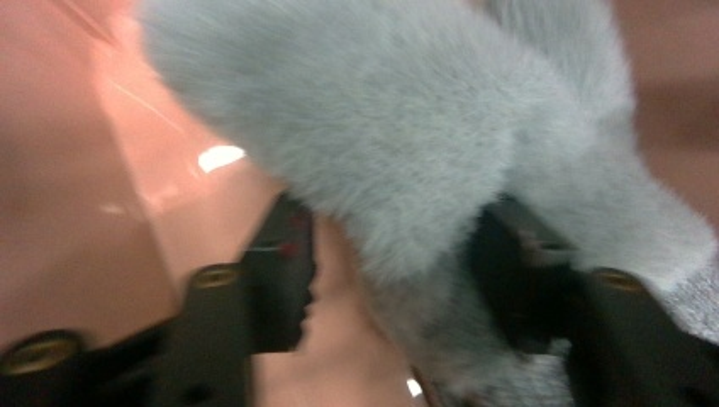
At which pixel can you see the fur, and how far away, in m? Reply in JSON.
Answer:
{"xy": [407, 128], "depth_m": 0.081}

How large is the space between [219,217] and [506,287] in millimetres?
110

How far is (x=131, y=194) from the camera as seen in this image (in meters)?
0.143

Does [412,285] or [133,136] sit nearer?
[412,285]

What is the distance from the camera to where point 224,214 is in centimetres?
14.4

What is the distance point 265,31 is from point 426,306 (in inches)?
2.79

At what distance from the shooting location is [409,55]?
83 millimetres

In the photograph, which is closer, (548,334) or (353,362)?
(548,334)

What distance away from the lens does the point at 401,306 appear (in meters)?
0.087

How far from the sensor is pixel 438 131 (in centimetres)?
8.2

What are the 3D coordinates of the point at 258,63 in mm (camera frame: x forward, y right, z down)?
(78, -21, -30)

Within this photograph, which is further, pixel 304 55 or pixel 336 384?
pixel 336 384

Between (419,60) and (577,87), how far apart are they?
0.048m

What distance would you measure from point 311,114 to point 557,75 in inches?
2.57

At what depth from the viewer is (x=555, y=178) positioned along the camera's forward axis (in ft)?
0.299

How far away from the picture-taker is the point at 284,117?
78 mm

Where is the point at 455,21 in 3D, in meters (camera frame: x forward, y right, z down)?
(0.087, 0.023, -0.043)

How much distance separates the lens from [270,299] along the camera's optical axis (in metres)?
0.071
